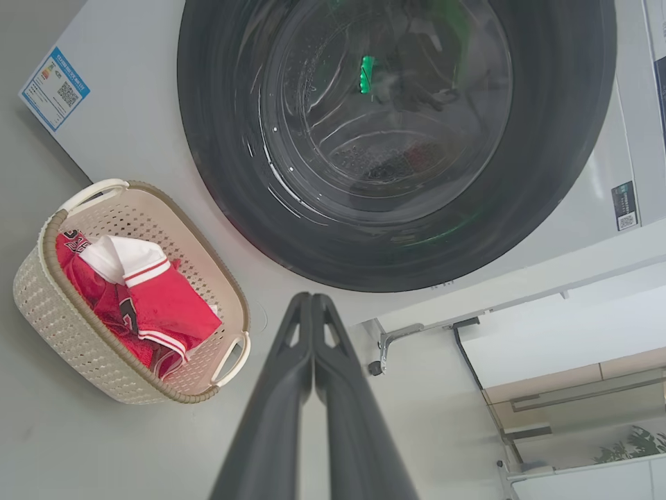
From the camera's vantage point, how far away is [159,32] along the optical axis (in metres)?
0.408

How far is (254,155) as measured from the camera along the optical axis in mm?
460

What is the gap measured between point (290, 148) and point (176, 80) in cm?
16.8

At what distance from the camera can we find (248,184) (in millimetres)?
465

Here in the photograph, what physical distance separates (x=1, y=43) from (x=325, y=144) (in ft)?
1.595

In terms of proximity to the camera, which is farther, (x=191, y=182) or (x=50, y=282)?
(x=191, y=182)

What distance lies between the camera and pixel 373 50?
445 millimetres

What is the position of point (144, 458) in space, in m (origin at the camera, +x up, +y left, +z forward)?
(-0.328, 0.294, 0.486)

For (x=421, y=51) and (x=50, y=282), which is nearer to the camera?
(x=50, y=282)

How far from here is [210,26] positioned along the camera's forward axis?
38.5 cm

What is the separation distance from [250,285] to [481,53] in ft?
1.521

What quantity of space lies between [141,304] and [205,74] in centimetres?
29.3

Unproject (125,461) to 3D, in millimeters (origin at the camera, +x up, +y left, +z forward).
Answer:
(-314, 306, 455)

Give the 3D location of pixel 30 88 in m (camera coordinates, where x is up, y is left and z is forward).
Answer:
(0.237, 0.439, 0.452)

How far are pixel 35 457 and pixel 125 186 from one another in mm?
347

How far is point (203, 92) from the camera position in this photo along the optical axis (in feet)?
1.370

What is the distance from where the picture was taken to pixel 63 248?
1.204ft

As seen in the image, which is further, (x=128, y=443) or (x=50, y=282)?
(x=128, y=443)

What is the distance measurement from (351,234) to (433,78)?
22.5 cm

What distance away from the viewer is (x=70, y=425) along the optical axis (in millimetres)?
396

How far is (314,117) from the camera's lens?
488mm
